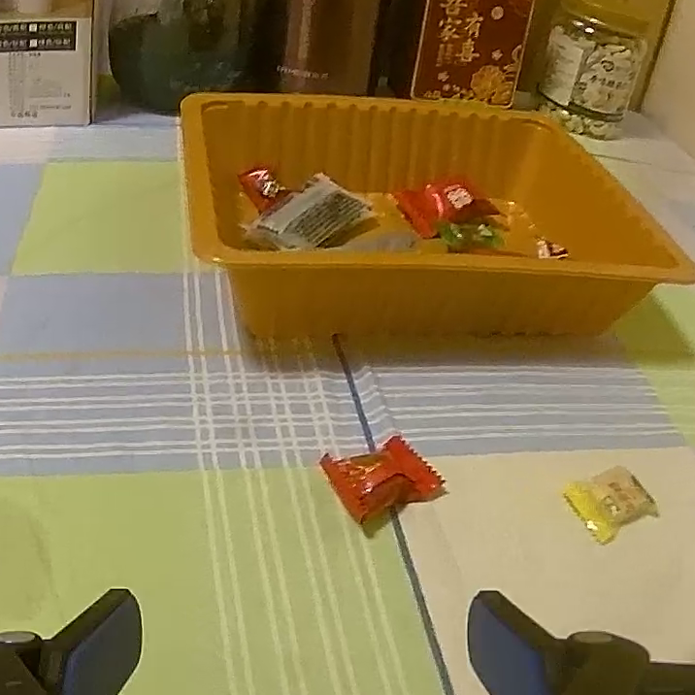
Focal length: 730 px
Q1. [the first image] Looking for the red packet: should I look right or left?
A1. right

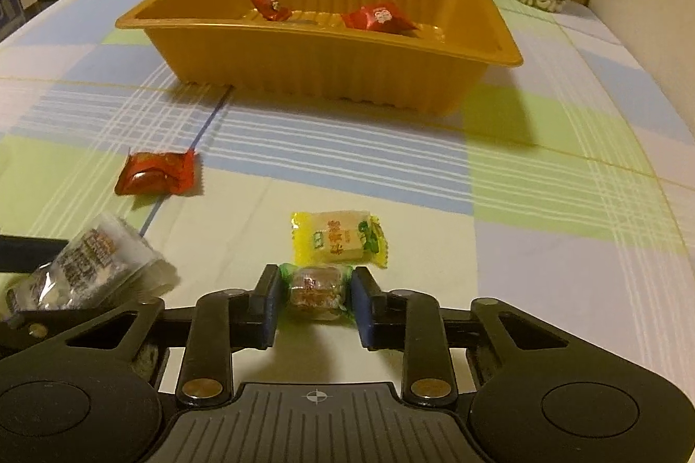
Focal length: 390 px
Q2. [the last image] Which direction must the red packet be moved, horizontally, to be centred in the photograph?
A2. right

